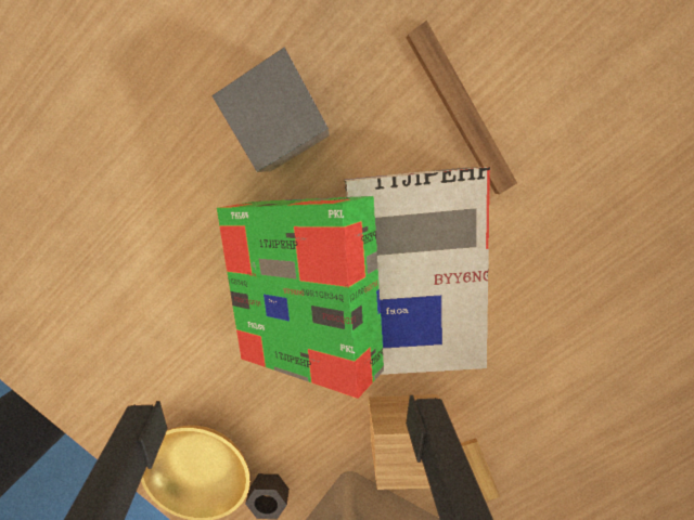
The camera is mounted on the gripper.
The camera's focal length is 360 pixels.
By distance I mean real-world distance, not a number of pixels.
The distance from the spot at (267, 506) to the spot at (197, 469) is 0.071 m.
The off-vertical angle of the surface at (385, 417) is 0°.
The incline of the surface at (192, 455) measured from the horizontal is 0°.
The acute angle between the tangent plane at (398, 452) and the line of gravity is 90°.
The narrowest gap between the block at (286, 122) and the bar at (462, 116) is 0.073 m.
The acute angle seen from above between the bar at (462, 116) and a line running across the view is 57°.
